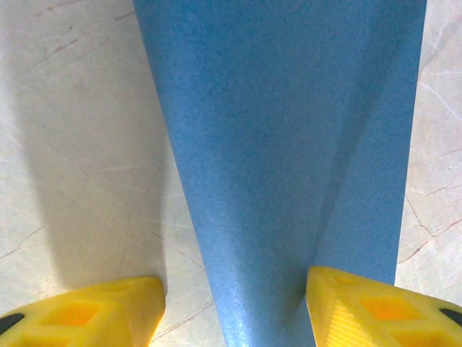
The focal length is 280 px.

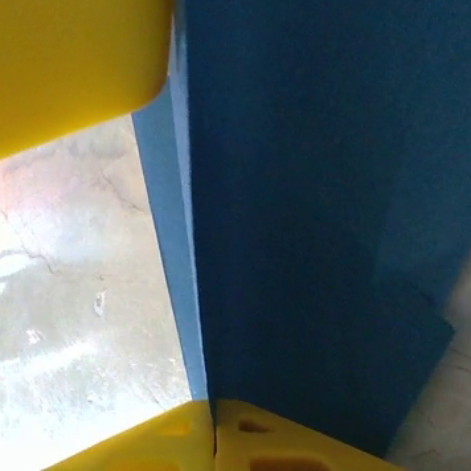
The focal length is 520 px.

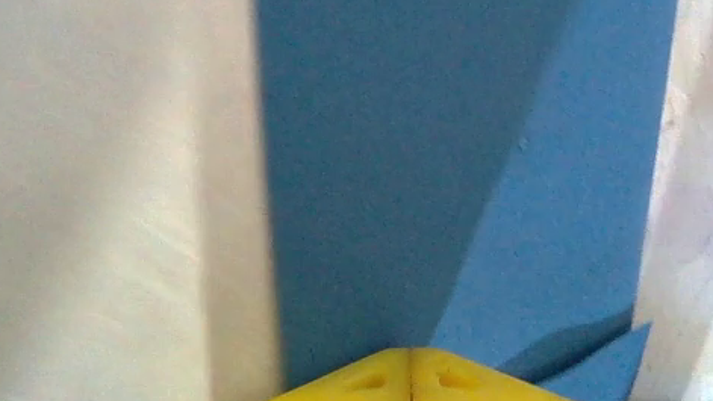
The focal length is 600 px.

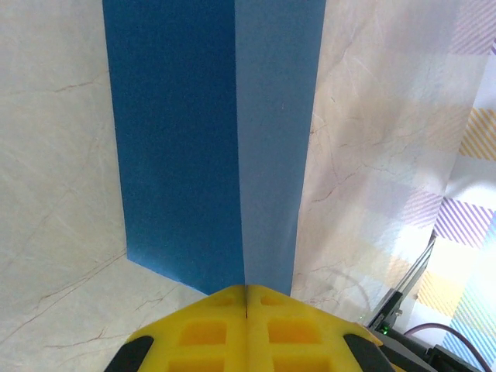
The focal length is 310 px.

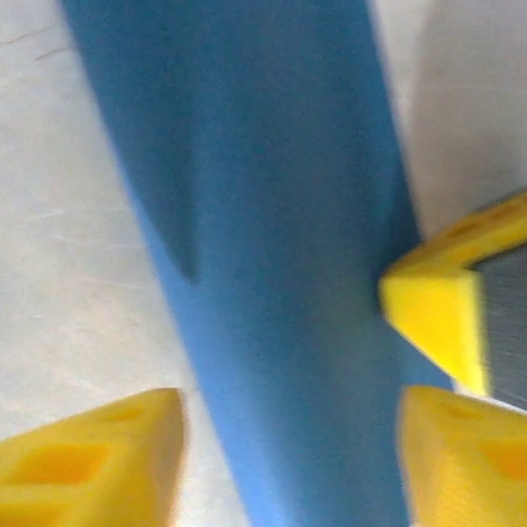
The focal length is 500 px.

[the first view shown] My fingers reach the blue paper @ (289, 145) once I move 17 millimetres to the right, 44 millimetres up and 10 millimetres forward.
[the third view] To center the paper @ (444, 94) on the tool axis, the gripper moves 5 millimetres to the right and 41 millimetres up.
